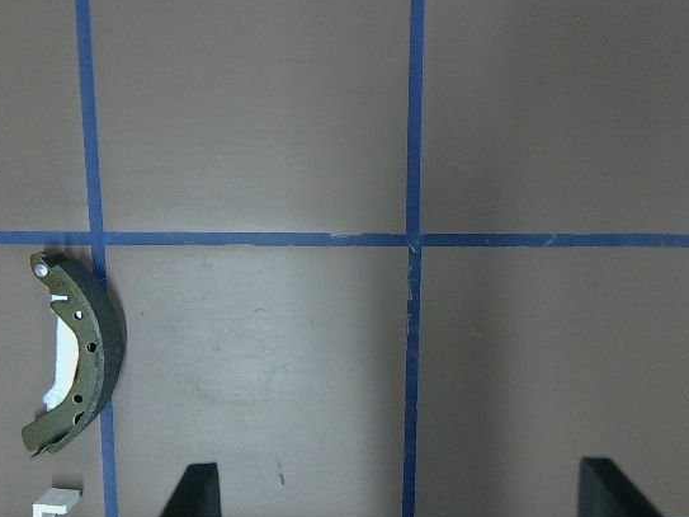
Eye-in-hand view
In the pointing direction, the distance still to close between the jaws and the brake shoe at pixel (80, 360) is 275 millimeters.
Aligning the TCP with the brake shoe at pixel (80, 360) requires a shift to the left.
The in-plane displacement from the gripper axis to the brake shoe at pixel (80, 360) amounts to 216 millimeters left and 48 millimeters down.
